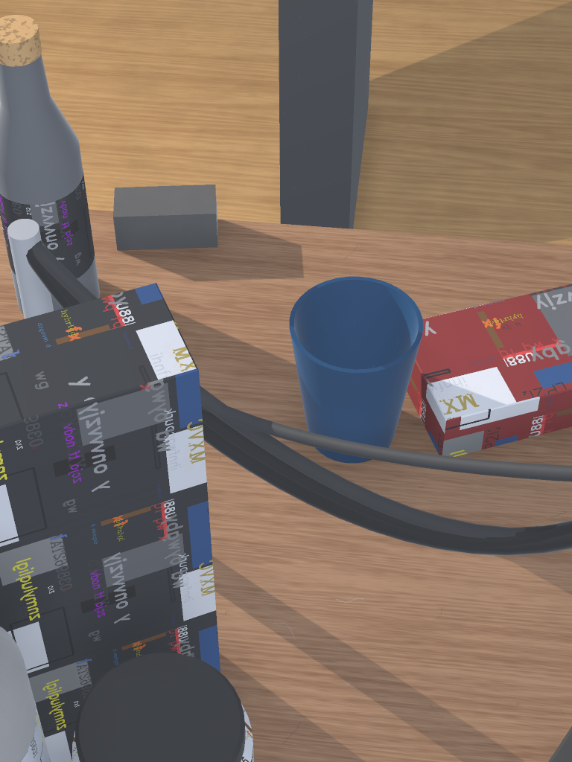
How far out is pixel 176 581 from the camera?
28.68 inches

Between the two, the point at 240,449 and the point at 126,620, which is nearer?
the point at 126,620

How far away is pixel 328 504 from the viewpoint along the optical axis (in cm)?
76.9

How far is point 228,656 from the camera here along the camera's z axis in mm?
864

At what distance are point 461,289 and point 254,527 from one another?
261 millimetres

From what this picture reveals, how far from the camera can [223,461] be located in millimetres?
962

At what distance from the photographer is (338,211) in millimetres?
2175

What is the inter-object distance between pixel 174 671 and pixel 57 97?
2010 mm

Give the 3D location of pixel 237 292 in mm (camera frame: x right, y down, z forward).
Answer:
(-36, -64, 1067)

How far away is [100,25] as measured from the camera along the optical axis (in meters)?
2.719

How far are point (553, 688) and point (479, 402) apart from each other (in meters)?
0.191

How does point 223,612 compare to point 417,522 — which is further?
point 223,612

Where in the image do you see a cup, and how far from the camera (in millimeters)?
(354,341), 962 millimeters

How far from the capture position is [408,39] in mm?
2686

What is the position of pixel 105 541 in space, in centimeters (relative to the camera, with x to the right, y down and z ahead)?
(-8.4, 7.5, 68.3)

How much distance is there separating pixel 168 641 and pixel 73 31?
2.120 meters

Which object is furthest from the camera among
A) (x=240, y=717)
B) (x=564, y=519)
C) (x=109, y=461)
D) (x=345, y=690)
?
(x=564, y=519)

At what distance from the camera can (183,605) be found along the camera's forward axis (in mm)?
746
